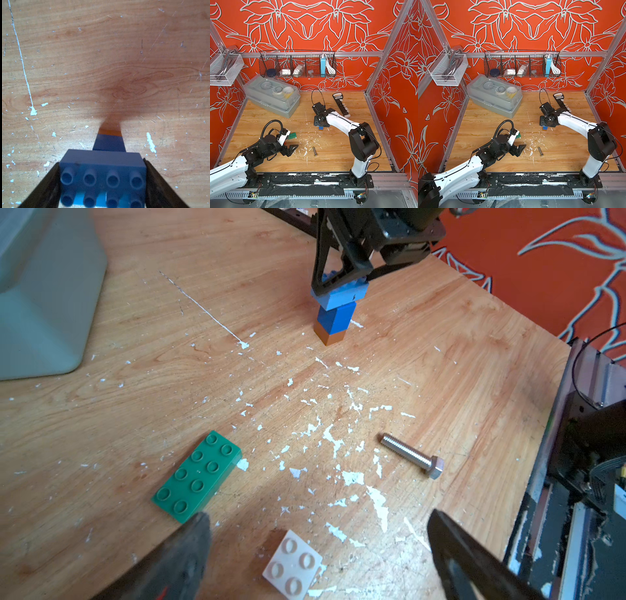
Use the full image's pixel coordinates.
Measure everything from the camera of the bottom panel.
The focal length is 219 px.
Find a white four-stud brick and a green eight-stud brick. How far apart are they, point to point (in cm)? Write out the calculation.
White four-stud brick: at (293, 563), depth ≈ 15.8 cm
Green eight-stud brick: at (197, 476), depth ≈ 17.7 cm
Offset across the image ≈ 9.6 cm
Depth offset = 17.7 - 15.8 = 1.9 cm
Straight-line distance = √(offset across the image² + depth offset²) = √(9.6² + 1.9²) = 9.8 cm
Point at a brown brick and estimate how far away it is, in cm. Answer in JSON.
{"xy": [331, 339], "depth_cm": 30.4}
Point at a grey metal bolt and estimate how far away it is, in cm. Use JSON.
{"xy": [411, 456], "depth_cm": 23.3}
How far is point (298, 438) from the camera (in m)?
0.230
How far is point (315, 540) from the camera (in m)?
0.186
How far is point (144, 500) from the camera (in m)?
0.177
